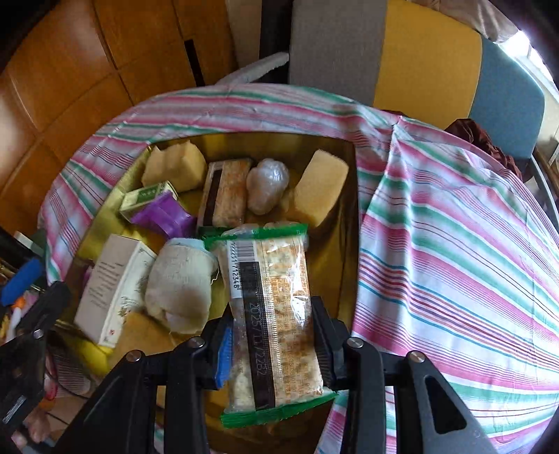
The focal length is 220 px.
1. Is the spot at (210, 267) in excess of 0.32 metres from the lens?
No.
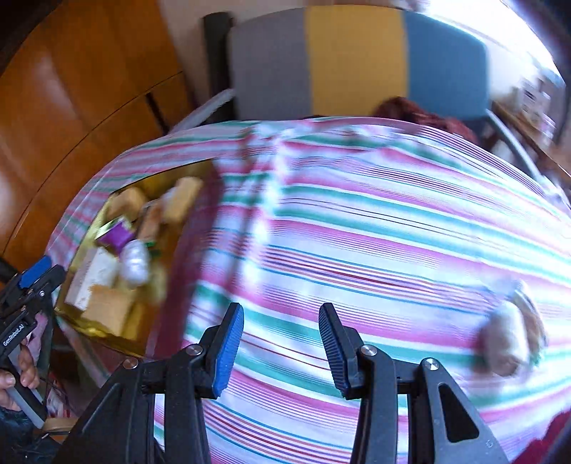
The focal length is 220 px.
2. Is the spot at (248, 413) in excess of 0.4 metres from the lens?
No.
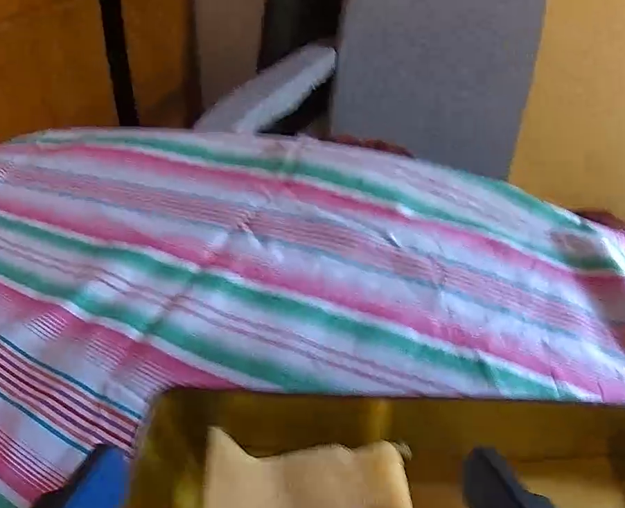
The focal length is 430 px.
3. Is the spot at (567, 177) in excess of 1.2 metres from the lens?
No.
